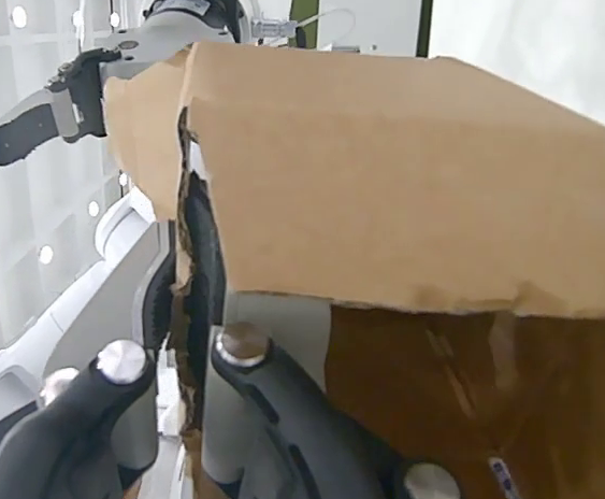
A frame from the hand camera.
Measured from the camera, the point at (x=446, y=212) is 3.0 inches away.
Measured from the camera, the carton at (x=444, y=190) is 3.0 inches away.
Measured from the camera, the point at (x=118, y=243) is 21.3 inches away.
